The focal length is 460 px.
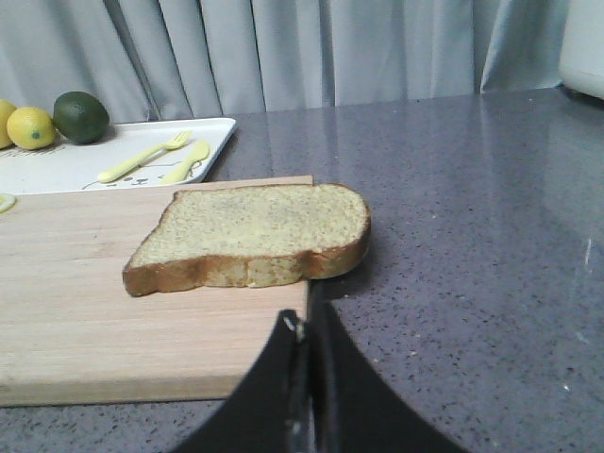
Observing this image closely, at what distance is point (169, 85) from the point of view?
738 mm

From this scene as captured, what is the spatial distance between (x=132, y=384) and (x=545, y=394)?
0.18 m

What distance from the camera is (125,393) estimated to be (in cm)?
21.2

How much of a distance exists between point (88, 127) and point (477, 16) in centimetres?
57.1

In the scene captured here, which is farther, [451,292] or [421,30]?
[421,30]

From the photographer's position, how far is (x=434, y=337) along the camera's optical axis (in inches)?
9.31

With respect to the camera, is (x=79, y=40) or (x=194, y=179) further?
(x=79, y=40)

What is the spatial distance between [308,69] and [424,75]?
181 mm

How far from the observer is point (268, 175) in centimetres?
48.1

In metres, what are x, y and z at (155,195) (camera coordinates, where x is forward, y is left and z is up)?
(0.408, 0.126, 0.017)

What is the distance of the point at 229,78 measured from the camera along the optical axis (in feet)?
2.42

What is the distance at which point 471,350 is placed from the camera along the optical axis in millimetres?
226

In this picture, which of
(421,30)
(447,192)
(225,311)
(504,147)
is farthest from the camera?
(421,30)

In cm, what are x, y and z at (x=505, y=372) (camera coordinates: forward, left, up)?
(21.2, -9.3, -7.1)

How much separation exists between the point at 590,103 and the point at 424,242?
17.82 inches

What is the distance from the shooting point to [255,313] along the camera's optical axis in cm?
24.1

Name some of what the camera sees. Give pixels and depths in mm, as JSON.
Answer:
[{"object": "white tray", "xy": [57, 170], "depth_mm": 546}, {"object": "bread", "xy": [253, 235], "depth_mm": 283}]

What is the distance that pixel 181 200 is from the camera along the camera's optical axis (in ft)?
1.13
